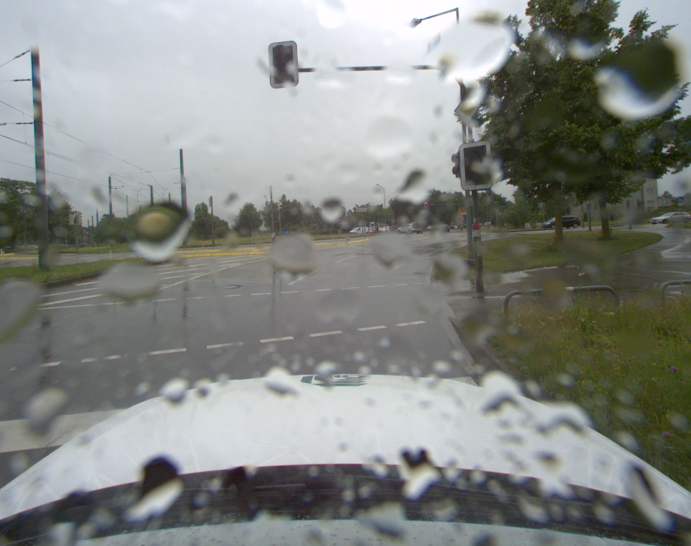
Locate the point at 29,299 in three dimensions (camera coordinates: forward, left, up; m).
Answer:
(8.86, 7.34, -0.58)

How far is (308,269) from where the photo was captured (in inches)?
543

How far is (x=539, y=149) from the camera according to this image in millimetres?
14586

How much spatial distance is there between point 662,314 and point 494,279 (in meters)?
5.11

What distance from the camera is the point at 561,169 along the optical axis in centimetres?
1784

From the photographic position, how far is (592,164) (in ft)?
49.8

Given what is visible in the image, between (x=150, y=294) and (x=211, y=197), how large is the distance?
2396cm

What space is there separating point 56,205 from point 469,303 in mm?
83626

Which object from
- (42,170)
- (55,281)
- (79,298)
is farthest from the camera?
(42,170)

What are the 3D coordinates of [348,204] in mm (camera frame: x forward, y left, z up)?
(45300, -198, 8010)

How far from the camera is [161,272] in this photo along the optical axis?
14.0 metres

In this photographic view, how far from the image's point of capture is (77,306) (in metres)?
7.83

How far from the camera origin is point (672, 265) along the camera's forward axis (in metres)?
11.0

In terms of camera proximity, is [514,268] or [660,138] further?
[660,138]

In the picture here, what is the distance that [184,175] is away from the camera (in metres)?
33.6

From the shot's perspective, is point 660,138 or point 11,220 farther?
point 11,220

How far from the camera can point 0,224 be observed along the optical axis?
68870 mm

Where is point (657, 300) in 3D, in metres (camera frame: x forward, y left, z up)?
(5.40, -4.05, -0.32)

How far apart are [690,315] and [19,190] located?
92.2 meters

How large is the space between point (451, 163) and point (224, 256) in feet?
50.1

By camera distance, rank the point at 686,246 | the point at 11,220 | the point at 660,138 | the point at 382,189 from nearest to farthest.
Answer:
the point at 686,246
the point at 660,138
the point at 382,189
the point at 11,220

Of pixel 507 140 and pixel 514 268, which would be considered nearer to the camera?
pixel 514 268

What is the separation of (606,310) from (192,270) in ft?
40.9
